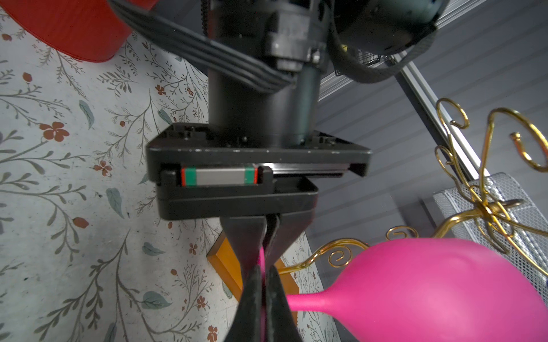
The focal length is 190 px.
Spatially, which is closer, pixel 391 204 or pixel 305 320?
pixel 305 320

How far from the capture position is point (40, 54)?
0.187 metres

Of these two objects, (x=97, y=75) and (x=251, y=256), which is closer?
(x=251, y=256)

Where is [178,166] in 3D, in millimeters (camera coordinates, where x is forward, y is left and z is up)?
(73, 33, 0)

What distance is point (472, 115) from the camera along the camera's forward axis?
1.650 feet

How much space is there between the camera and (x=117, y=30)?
21.3cm

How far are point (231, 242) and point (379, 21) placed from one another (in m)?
0.126

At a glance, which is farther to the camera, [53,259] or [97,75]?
[97,75]

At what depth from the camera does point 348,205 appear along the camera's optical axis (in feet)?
2.015

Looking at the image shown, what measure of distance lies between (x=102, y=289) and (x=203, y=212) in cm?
15.9

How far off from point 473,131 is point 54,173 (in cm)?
79.8

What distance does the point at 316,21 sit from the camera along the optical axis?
0.073 metres

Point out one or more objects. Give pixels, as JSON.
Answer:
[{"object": "pink wine glass", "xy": [429, 284]}]

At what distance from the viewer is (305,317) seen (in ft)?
1.374

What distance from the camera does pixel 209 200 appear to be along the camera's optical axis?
0.076 m

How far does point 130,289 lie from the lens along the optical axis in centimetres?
17.7

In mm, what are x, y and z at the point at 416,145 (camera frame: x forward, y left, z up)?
(552, -436, 61)

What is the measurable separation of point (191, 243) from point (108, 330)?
105 mm
